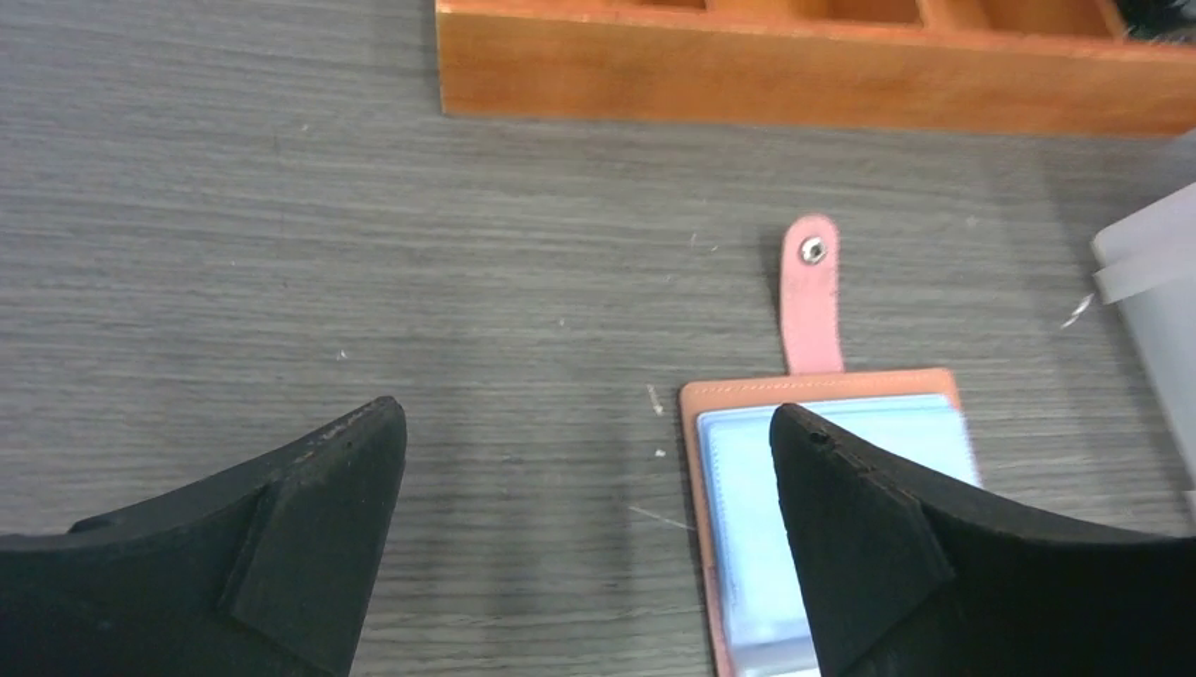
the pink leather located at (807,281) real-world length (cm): 5.5
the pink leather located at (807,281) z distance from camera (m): 0.218
